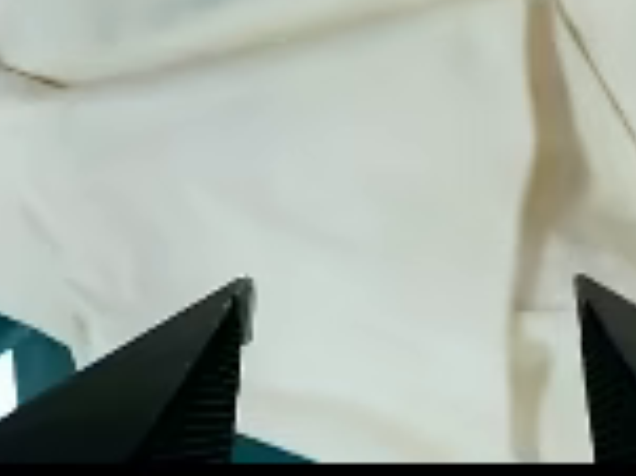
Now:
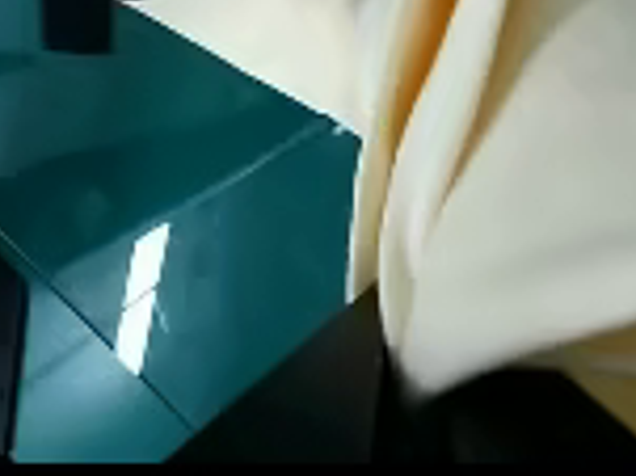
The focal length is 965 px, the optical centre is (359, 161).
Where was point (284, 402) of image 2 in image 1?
on the gripper
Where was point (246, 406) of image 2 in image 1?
on the gripper
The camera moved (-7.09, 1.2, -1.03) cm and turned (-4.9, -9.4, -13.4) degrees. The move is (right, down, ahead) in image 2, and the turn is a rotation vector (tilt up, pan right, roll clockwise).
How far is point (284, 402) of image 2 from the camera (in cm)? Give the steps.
Same point in image 1: it moves with the camera, so can't triangulate
Estimated depth: about 11.7 cm
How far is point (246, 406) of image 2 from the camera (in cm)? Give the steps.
Same point in image 1: it moves with the camera, so can't triangulate
Estimated depth: about 11.7 cm
